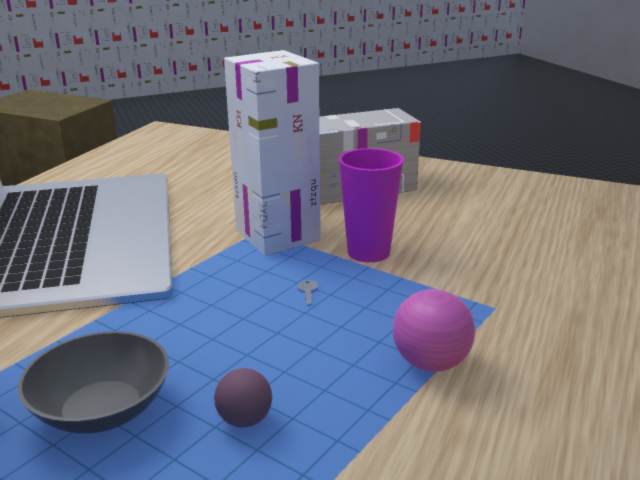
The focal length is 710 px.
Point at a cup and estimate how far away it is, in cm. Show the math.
Pixel: (370, 201)
Edge pixels: (356, 260), (372, 148)
Span in pixels = √((372 - 356)² + (260 - 148)²) = 113 px
True span ≈ 12.1 cm
Depth = focal length × true span / span in pixels = 710 × 12.1 / 113 = 76.0 cm
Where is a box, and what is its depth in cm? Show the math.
Pixel: (274, 148)
Edge pixels: (270, 52), (284, 250)
Span in pixels = √((284 - 270)² + (250 - 52)²) = 198 px
True span ≈ 21.2 cm
Depth = focal length × true span / span in pixels = 710 × 21.2 / 198 = 76.0 cm
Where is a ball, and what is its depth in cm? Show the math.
Pixel: (433, 330)
Edge pixels: (393, 330), (475, 330)
Span in pixels = 475 - 393 = 82 px
True span ≈ 6.4 cm
Depth = focal length × true span / span in pixels = 710 × 6.4 / 82 = 55.4 cm
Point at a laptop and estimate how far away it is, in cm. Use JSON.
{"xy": [84, 244], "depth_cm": 77.0}
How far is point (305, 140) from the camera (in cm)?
73.9
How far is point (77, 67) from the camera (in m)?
3.553
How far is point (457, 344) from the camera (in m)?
0.549
